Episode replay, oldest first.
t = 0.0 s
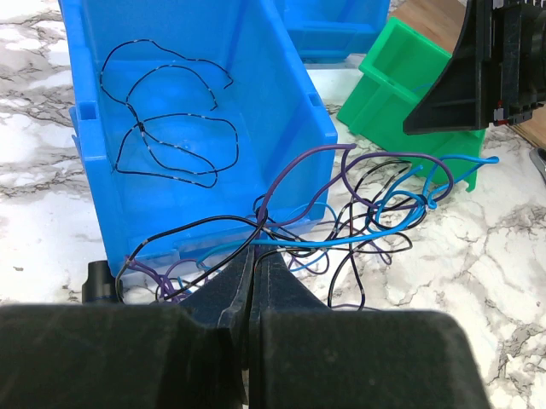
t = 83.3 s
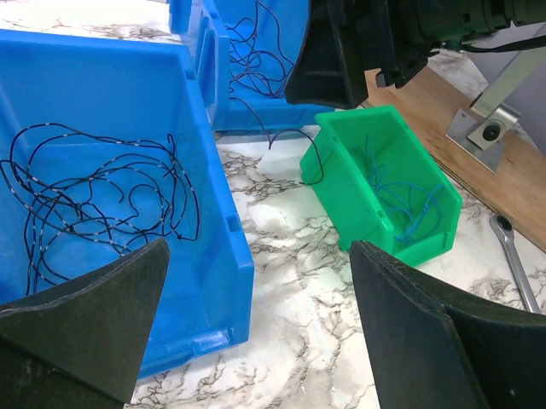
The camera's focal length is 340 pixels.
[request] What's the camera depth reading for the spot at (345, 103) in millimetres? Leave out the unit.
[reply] 231
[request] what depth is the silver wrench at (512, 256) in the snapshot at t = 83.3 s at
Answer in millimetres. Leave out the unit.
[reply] 452
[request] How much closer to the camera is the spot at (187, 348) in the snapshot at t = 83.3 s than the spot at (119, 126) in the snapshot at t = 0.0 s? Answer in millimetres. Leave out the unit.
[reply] 80
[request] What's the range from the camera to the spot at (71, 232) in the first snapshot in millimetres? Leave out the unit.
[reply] 250
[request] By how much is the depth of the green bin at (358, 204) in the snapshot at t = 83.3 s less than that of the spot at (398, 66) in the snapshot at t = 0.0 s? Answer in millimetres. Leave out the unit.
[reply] 81
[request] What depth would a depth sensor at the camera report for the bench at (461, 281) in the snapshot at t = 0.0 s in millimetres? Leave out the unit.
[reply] 342
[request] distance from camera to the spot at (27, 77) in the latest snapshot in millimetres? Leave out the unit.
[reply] 249
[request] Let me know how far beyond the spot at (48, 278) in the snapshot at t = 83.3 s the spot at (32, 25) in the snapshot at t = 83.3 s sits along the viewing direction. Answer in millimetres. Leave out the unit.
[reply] 124
